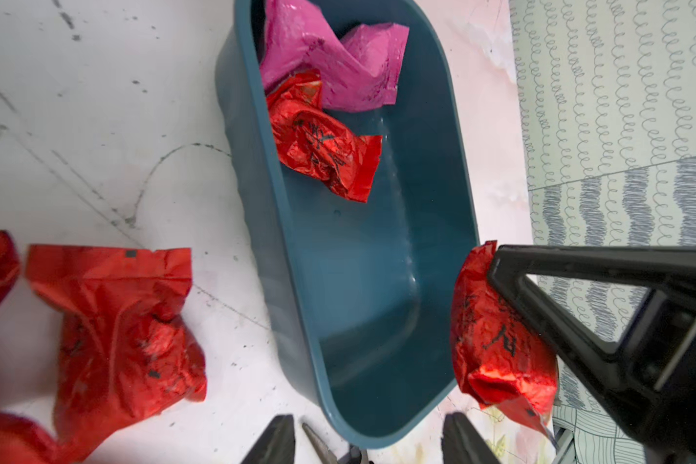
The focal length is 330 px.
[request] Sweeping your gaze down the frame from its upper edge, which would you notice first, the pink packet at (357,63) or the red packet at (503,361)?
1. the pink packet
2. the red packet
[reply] 1.
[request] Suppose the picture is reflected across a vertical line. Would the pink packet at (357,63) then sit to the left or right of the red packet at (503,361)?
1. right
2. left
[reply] 1.
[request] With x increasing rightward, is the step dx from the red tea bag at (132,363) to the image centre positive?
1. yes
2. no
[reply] 1.
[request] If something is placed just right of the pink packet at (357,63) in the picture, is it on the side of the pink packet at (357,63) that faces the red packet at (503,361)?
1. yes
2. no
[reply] 1.
